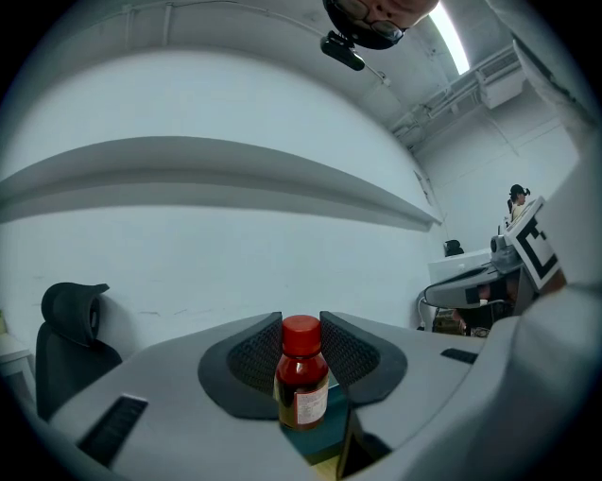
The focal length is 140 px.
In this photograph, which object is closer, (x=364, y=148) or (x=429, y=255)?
(x=364, y=148)

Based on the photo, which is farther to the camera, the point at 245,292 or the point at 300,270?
the point at 300,270

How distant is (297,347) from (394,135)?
121.69 inches

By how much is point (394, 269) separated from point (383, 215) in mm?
410

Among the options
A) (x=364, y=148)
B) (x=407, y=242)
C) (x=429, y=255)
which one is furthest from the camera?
(x=429, y=255)

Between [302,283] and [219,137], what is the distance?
58.0cm

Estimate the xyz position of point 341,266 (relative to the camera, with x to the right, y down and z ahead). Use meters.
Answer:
(0.191, 0.125, 0.652)

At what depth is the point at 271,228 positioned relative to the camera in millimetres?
537

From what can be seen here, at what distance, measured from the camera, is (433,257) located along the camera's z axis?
150.9 centimetres

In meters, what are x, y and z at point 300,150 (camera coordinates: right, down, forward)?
(-0.004, -0.346, 0.498)

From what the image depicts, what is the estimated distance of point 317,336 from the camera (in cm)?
9.9

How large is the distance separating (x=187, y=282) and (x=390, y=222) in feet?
4.222

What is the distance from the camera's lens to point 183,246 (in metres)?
0.377

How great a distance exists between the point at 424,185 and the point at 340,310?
2667mm

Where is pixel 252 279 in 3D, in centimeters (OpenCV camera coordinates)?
(-16.1, 12.9, 45.5)

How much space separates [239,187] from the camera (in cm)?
51.6

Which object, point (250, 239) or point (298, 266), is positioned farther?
point (298, 266)

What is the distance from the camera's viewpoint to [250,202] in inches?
20.64

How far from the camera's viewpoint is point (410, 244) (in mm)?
1149

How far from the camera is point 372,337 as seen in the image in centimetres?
6.8

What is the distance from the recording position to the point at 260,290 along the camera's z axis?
0.456 metres

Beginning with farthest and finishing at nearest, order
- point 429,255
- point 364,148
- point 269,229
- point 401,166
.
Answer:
point 429,255 → point 401,166 → point 364,148 → point 269,229

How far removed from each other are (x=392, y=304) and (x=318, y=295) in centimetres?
60.8
